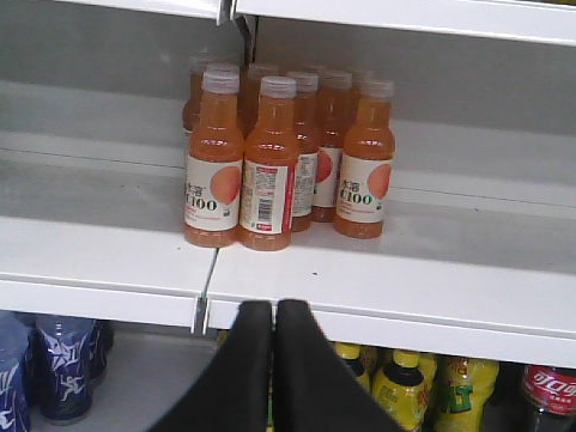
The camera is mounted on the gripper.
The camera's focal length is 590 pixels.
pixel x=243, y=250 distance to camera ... 0.693 m.
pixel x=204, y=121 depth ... 0.650 m.
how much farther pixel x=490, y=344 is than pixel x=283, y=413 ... 0.503 m.
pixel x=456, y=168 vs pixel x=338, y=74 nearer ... Pixel x=338, y=74.
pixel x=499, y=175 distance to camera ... 0.903 m.
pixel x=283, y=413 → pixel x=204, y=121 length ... 0.580 m.
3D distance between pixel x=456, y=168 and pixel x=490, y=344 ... 0.368 m.
